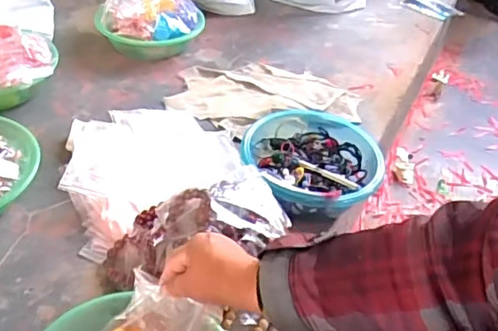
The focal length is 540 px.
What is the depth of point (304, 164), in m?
0.87
